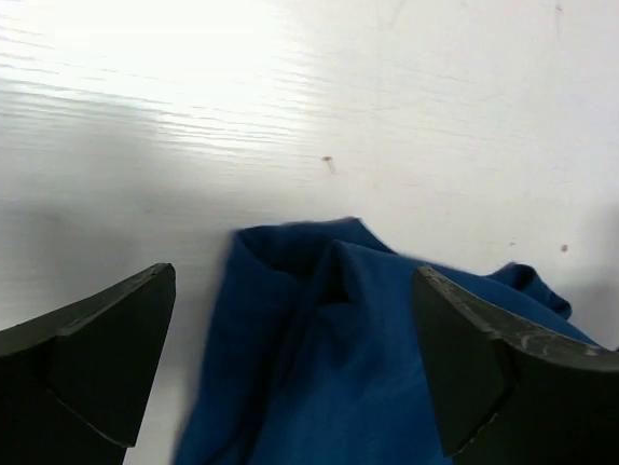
Along the camera's viewing axis, the spot at [208, 29] is 0.174 metres out.
A straight line from the spot at [208, 29] to the spot at [585, 311] would be 0.343 metres long.
Out of the spot at [585, 311] and the spot at [293, 379], closest to the camera is the spot at [293, 379].
From the spot at [293, 379] to the spot at [299, 241] it is 0.070 metres.
